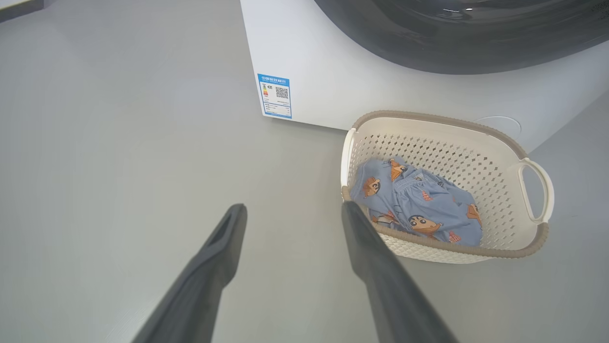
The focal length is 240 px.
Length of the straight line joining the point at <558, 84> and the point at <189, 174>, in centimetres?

Best guess: 65.3 cm.

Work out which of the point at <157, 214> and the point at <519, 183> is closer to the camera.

Looks like the point at <519, 183>.

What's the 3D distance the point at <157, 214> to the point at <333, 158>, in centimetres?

Roughly 37.3 cm.

